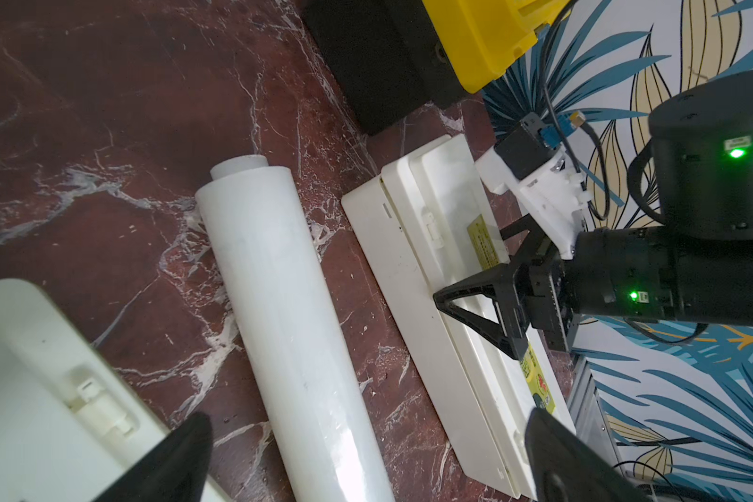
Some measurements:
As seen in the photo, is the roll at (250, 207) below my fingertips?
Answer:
no
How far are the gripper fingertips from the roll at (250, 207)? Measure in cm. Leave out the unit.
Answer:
14.9
